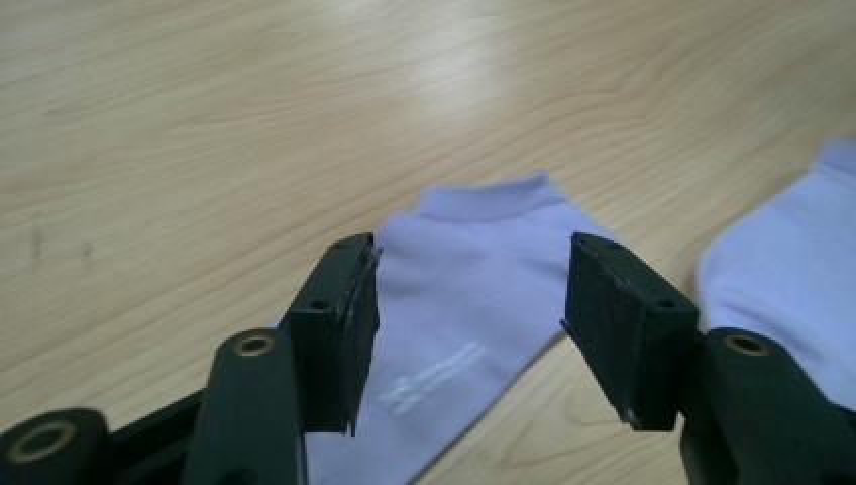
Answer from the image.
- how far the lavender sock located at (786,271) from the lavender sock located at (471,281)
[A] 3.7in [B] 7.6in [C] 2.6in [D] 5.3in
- [D]
